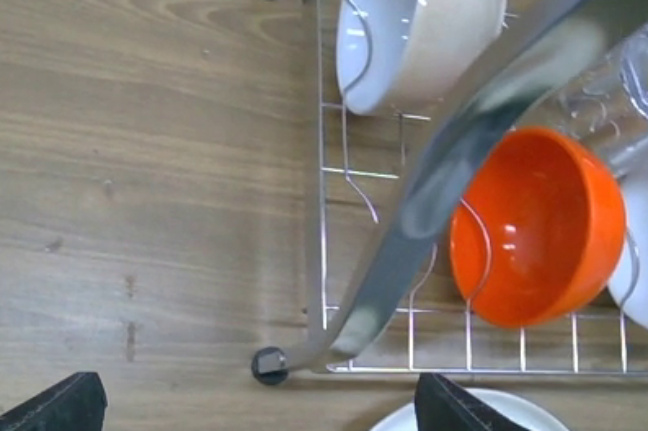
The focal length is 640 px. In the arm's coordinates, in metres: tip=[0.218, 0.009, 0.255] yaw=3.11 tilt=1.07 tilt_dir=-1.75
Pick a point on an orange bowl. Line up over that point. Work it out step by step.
Orange bowl: pixel (544, 196)
Where the gripper would land: (167, 408)
Error right in the image: about 0.204 m
Error up in the image: about 0.121 m
Image right, in the arm's axes = (cos(yaw), sin(yaw)) = (cos(3.11), sin(3.11)) = (-1.000, 0.032)
Image up, in the arm's axes = (-sin(yaw), cos(yaw)) = (-0.032, -1.000)
Move = error right * image right + error up * image up = 0.204 * (-1.000, 0.032) + 0.121 * (-0.032, -1.000) = (-0.208, -0.114) m
Target = tip + move = (0.218, 0.009) + (-0.208, -0.114) = (0.010, -0.105) m
Distance to move = sqrt((-0.208)^2 + (-0.114)^2) = 0.237 m
Lined up to begin with (within 0.02 m)? 0.237 >= 0.02, so no
